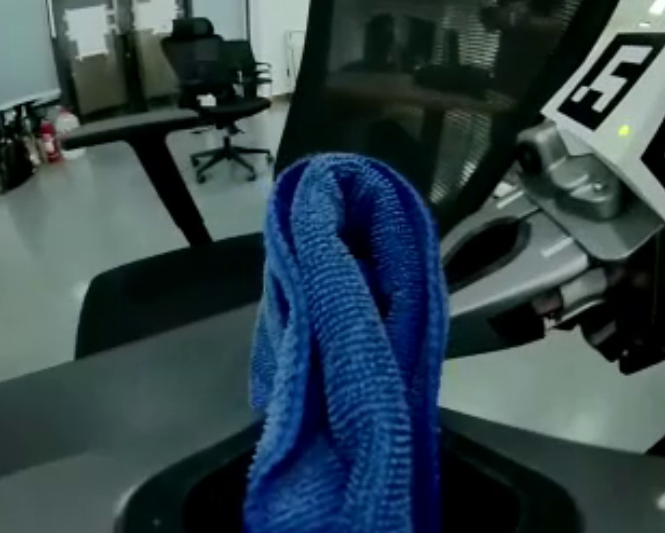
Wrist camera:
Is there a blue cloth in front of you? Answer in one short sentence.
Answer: Yes, there is a blue cloth in front of me.
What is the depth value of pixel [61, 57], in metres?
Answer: Approx. 2.41 m.
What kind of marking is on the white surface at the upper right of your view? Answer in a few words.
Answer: A black-and-white square marker pattern
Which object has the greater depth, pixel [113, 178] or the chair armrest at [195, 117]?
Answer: Pixel [113, 178].
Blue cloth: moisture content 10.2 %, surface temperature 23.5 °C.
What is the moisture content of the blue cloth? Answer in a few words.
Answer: 10.2 %
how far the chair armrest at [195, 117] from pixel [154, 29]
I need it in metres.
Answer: Approx. 3.93 m.
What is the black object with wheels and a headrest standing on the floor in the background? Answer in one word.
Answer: Chair
